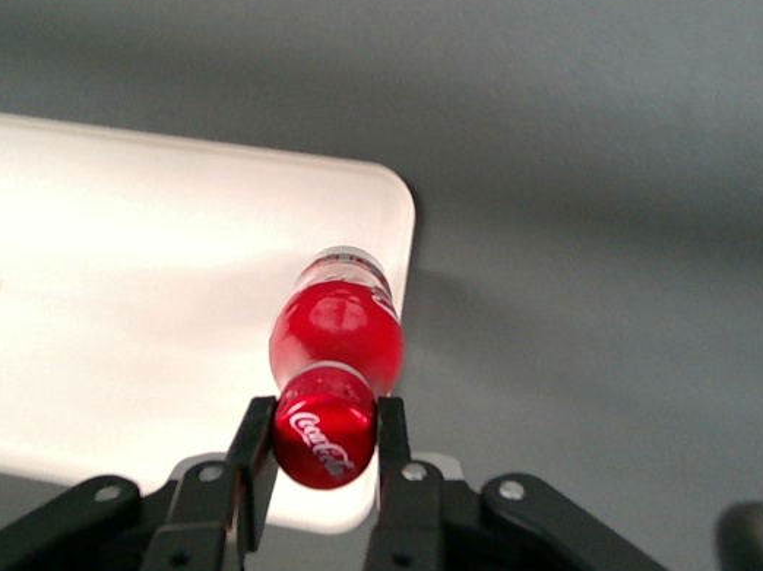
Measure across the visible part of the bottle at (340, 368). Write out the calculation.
True span ≈ 4.4 cm
Edge pixels: (271, 368), (399, 368)
Span in the image = 399 − 271 = 128 px
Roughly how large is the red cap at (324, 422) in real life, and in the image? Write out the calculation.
True span ≈ 3.1 cm
Edge pixels: (324, 362), (324, 488)
Span in the image = 488 − 362 = 126 px
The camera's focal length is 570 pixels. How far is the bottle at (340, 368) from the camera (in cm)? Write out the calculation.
Depth = focal length × true span ÷ span in the image = 570 × 4.4 ÷ 128 = 19.6 cm
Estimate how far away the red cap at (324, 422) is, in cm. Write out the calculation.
Depth = focal length × true span ÷ span in the image = 570 × 3.1 ÷ 126 = 14.0 cm
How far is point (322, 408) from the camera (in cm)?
13.5
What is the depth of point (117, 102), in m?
0.413
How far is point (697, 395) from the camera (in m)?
0.394
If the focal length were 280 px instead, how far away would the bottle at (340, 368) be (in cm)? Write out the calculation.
Depth = focal length × true span ÷ span in the image = 280 × 4.4 ÷ 128 = 9.6 cm
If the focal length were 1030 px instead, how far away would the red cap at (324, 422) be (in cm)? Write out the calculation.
Depth = focal length × true span ÷ span in the image = 1030 × 3.1 ÷ 126 = 25.3 cm
